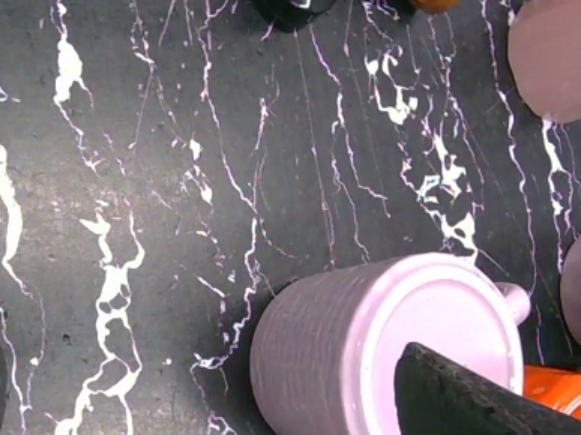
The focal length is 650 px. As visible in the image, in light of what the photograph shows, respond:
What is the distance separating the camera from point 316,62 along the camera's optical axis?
1.176ft

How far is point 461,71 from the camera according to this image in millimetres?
421

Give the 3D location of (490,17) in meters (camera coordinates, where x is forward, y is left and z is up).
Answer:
(0.440, -0.124, 0.125)

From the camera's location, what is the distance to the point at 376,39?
38.4 cm

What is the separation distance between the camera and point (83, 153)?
28.1 centimetres

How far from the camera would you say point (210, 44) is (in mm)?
324

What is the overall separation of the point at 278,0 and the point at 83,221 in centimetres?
14.6

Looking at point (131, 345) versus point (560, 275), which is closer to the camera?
point (131, 345)

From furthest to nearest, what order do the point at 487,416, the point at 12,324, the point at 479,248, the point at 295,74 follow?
the point at 479,248 > the point at 295,74 > the point at 12,324 > the point at 487,416

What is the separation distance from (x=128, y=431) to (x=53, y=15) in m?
0.19

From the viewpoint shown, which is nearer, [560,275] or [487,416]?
[487,416]

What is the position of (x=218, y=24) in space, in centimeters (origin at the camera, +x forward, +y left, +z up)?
(32.7, 3.7, 9.4)

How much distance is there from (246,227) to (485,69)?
20.4 centimetres

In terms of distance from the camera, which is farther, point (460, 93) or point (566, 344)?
point (566, 344)

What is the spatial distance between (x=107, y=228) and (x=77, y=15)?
96 millimetres

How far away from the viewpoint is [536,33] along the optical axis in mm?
430

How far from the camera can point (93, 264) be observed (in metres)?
0.28

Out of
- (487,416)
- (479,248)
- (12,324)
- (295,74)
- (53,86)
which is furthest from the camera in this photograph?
(479,248)

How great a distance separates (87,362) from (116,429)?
0.109 feet

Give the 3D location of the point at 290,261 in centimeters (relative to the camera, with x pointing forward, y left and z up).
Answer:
(33.5, 0.1, -2.3)

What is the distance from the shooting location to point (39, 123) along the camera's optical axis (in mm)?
272

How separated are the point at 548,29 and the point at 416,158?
0.12 metres

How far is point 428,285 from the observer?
0.888ft
